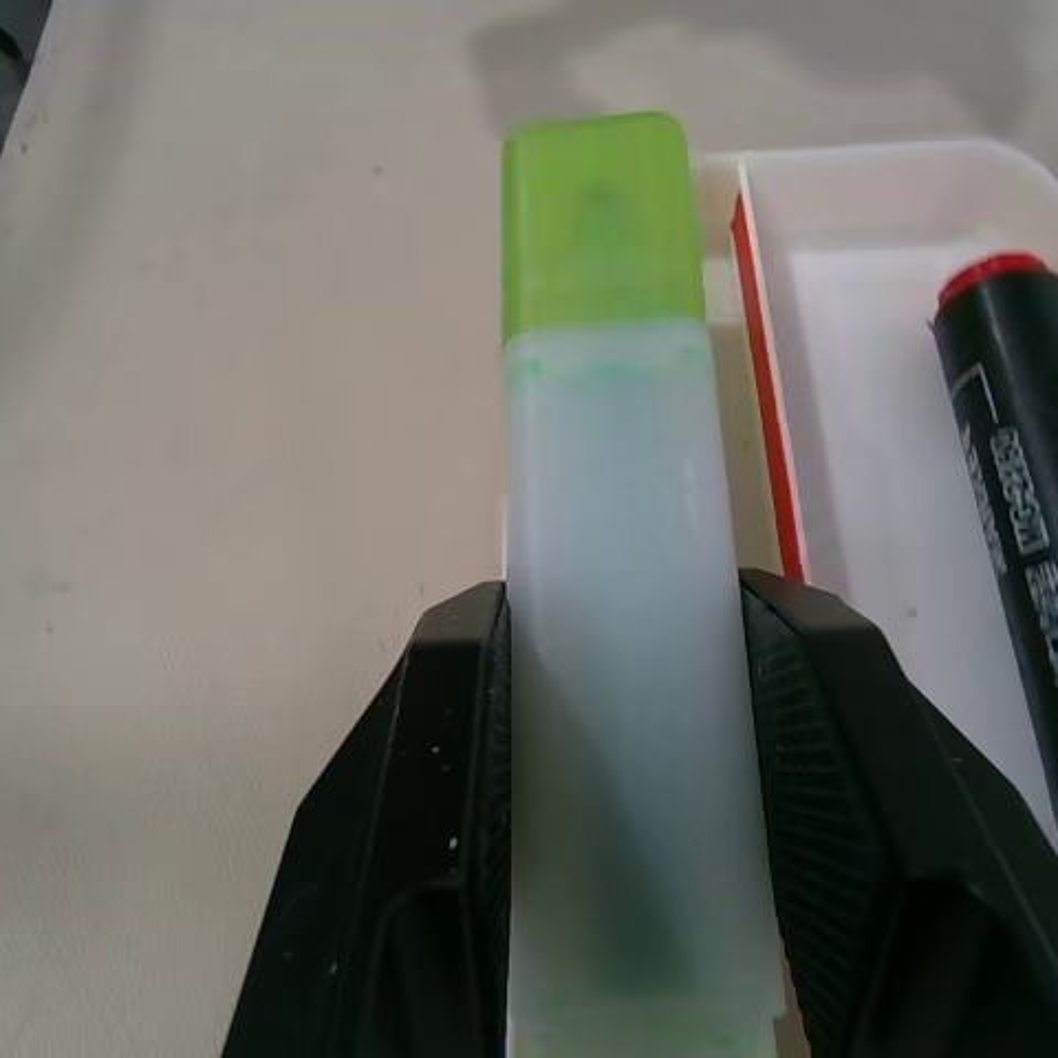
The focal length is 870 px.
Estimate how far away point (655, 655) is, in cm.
8.4
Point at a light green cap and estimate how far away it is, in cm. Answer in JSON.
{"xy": [600, 247], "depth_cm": 10.2}
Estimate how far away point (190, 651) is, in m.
0.127
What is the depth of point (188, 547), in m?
0.133
